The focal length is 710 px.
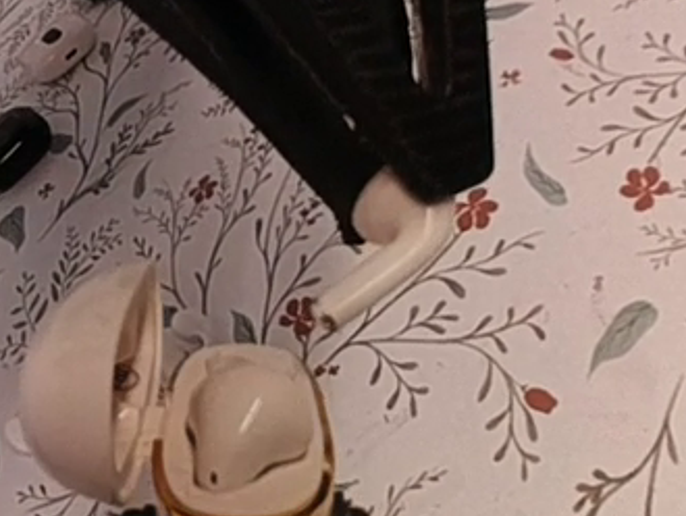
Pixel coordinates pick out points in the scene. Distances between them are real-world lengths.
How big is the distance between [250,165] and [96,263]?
0.082 m

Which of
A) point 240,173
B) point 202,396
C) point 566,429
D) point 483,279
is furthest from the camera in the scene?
point 240,173

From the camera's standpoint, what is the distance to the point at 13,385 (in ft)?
0.911

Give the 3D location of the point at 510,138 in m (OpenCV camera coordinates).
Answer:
(0.066, -0.045, 0.270)

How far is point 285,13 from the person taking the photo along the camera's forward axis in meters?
0.097

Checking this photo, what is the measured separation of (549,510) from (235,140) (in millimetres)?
213

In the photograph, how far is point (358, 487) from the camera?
0.211 m

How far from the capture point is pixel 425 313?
0.239m

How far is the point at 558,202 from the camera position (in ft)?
0.806

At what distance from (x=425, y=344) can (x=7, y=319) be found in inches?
7.65

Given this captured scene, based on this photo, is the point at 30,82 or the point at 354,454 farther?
the point at 30,82

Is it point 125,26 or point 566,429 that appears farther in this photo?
point 125,26

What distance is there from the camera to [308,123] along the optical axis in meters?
0.115

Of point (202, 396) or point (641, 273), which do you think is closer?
point (202, 396)

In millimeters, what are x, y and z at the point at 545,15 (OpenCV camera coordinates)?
(95, -107, 302)

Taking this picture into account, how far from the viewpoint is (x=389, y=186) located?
11.1cm

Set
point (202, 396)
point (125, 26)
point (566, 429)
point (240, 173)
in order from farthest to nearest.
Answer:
point (125, 26) → point (240, 173) → point (566, 429) → point (202, 396)

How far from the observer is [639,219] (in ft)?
0.758

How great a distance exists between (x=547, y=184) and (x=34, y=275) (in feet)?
0.760

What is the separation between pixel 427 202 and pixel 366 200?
0.012m

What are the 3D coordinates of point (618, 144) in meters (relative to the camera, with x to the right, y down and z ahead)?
(0.104, -0.040, 0.250)

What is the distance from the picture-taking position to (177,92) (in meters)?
0.360

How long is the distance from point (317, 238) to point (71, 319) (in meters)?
0.193
